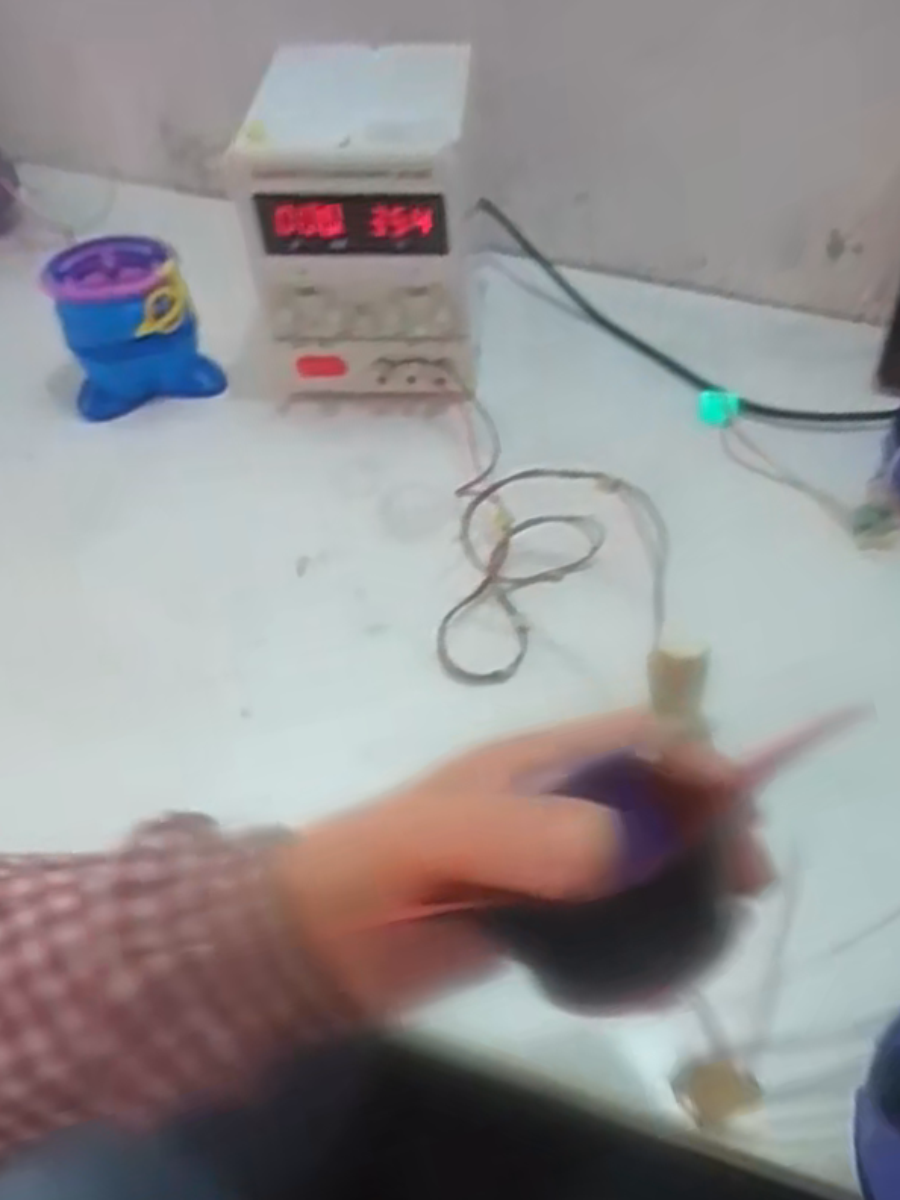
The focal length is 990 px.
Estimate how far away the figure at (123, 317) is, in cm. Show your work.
Edge pixels: (95, 237), (143, 406)
Real size: about 11.6 cm
Size in the image = sqrt((143 - 95)^2 + (406 - 237)^2) = 176 px
Depth = focal length * real size / size in the image = 990 * 11.6 / 176 = 65.2 cm
